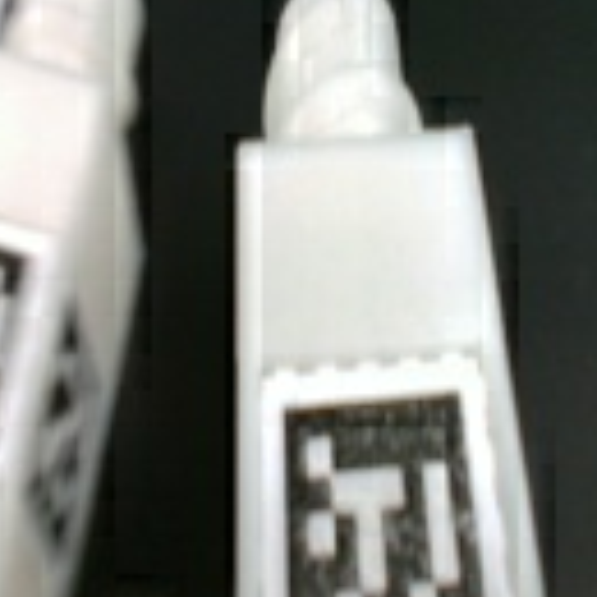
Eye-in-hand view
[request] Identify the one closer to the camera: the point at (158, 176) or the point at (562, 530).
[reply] point at (562, 530)
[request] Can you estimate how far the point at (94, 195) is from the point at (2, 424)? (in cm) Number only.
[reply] 2.5
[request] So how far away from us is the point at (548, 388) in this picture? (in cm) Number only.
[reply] 14.0
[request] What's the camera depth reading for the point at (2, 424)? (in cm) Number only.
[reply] 10.3
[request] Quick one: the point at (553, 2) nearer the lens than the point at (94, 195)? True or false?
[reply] false
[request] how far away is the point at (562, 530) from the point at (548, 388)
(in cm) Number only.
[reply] 1.6
